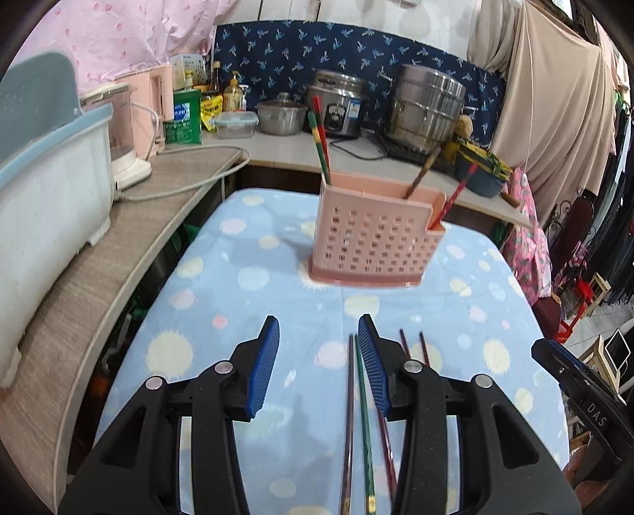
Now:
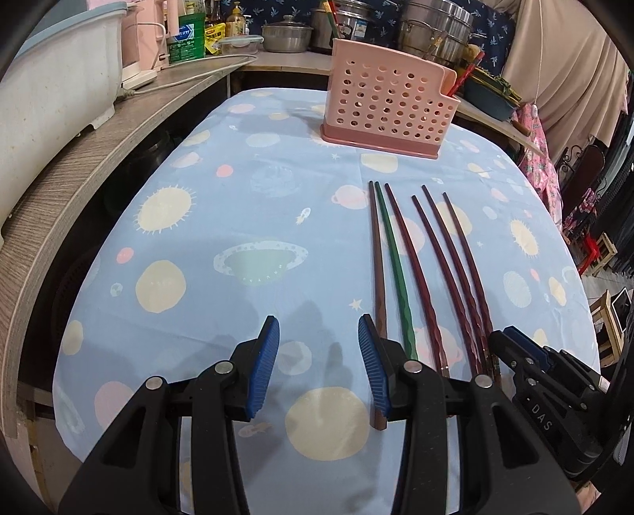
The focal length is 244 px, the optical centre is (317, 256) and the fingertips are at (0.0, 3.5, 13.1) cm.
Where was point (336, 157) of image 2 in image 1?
[320, 307]
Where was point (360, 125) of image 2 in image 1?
[346, 267]
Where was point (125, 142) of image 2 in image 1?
[126, 287]
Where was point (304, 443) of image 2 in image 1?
out of view
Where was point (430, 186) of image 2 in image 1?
[407, 328]
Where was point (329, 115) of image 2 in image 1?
[316, 255]
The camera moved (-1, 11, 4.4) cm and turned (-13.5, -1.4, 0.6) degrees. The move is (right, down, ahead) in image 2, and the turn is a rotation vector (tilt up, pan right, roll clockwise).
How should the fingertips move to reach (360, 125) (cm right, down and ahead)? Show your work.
In image 1: (346, 267)
Lens distortion: too large to triangulate
Estimated depth ≈ 28.7 cm
Right of the camera ≈ 5.7 cm
Down from the camera ≈ -17.4 cm
From the fingertips = (right, down, depth) − fingertips = (5.7, -17.4, 28.7) − (0.0, 3.5, 13.1) = (5.7, -20.9, 15.6) cm
Is that point where the fingertips would close? no
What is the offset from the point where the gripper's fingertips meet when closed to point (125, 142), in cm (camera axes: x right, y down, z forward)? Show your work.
In image 1: (126, 287)
Lens distortion: too large to triangulate
Estimated depth ≈ 17.7 cm
Right of the camera ≈ -20.5 cm
Down from the camera ≈ -12.1 cm
From the fingertips = (right, down, depth) − fingertips = (-20.5, -12.1, 17.7) − (0.0, 3.5, 13.1) = (-20.5, -15.6, 4.6) cm
Is that point where the fingertips would close? no
